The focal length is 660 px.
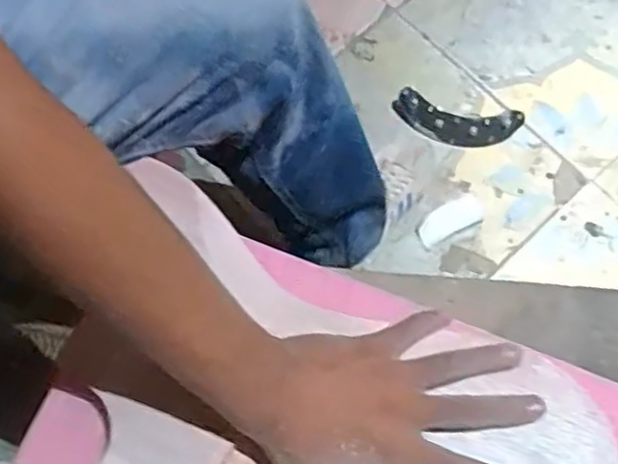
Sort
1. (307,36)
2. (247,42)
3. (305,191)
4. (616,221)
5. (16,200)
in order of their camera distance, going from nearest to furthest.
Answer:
1. (16,200)
2. (247,42)
3. (307,36)
4. (305,191)
5. (616,221)

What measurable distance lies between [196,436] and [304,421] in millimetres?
90

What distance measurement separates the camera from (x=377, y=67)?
1025 millimetres

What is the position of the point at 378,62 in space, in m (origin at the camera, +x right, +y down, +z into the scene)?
(0.108, -0.264, 1.025)

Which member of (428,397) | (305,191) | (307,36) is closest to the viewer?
(428,397)

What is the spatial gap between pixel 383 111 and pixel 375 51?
0.340 feet

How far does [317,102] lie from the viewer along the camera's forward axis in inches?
23.29

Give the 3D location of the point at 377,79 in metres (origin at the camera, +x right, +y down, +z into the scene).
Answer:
(0.105, -0.235, 1.015)

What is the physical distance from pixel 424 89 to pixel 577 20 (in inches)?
10.39

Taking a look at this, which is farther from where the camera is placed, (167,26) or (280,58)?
(280,58)

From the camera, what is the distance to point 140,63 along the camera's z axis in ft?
1.487

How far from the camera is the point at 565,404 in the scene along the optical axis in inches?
16.74

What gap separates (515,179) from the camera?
0.952m

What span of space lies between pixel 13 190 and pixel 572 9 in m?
0.975

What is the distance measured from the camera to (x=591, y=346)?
0.488 m

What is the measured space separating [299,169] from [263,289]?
19.8 centimetres

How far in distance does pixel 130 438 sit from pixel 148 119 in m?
0.221

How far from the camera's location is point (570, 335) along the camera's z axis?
492mm

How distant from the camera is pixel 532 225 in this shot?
93.5cm

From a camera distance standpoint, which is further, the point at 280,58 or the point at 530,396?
the point at 280,58

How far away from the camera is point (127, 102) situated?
461 mm

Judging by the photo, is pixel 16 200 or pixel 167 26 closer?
pixel 16 200

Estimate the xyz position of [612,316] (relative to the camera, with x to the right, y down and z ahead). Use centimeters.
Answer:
(22.7, 6.3, 49.3)
